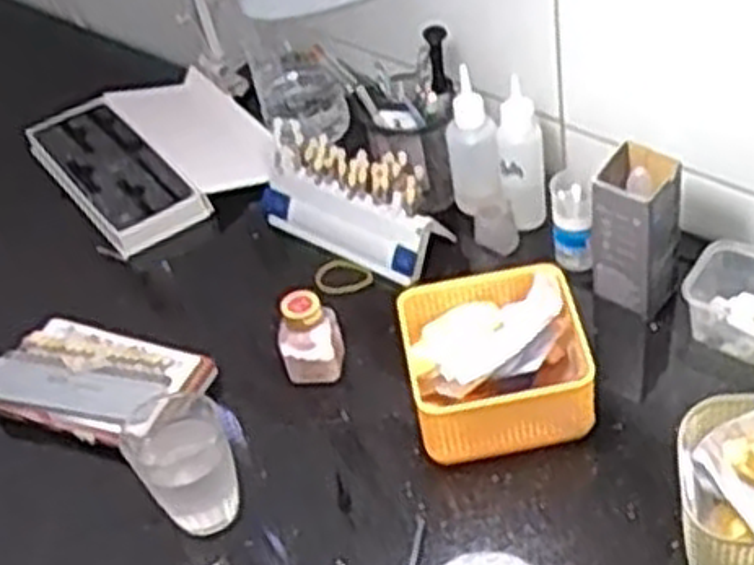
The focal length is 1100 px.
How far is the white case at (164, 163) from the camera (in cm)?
109.0
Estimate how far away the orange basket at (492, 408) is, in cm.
84.9
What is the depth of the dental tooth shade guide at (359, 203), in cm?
98.0
